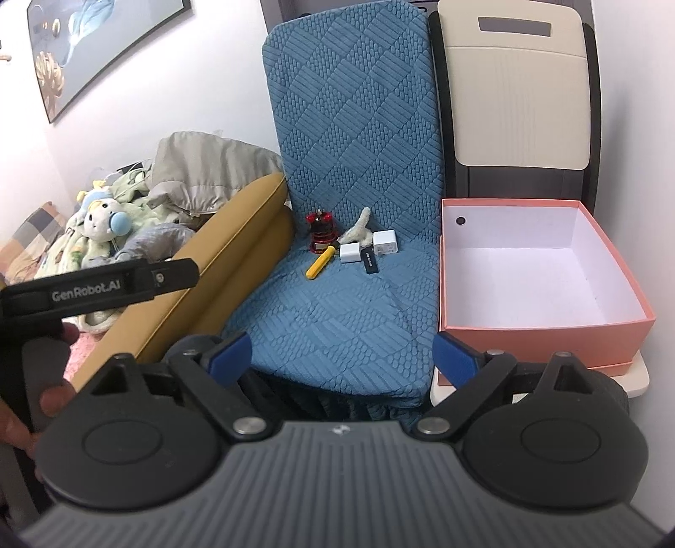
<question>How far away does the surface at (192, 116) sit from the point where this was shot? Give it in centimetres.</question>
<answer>98.4</answer>
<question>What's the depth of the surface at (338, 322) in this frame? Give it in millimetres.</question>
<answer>520</answer>
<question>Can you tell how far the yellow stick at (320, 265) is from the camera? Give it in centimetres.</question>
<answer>64.4</answer>
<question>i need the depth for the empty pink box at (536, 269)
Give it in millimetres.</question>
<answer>519</answer>
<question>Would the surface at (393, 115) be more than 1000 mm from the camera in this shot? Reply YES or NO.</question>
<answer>NO</answer>
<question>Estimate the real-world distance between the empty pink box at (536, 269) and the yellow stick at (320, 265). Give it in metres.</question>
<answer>0.443</answer>
